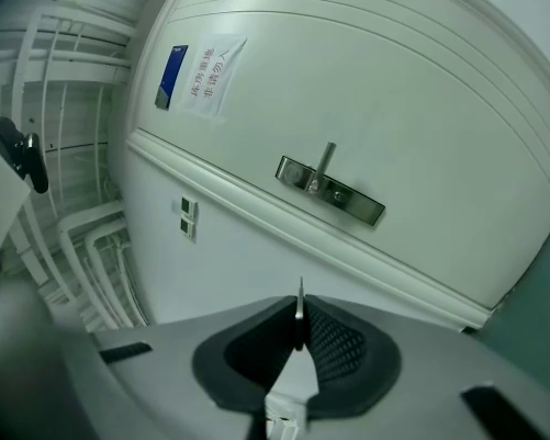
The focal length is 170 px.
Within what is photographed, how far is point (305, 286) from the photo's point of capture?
60.2 centimetres

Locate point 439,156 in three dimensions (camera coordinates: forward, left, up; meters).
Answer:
(0.288, -0.420, 0.167)

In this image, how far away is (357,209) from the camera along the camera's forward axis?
16.69 inches

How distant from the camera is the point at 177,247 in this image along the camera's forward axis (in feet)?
2.840

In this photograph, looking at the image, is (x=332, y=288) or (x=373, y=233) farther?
(x=332, y=288)

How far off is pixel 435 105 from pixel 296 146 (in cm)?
39.6

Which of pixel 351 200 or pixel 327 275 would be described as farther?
pixel 327 275

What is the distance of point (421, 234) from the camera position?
37.3 centimetres

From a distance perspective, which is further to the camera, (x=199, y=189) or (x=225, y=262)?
(x=225, y=262)

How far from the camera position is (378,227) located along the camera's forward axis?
423 millimetres

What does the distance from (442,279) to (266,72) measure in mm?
879

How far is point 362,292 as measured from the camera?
20.23 inches

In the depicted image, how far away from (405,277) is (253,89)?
76.6 centimetres

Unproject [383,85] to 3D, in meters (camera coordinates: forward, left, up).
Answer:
(0.290, -0.262, 0.345)

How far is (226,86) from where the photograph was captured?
1.496 ft

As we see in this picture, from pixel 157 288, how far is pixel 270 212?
1386 mm

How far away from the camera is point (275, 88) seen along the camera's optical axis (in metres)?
0.405

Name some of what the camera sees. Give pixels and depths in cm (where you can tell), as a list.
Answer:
- lock plate (329,190): 43.5 cm
- key (299,314)
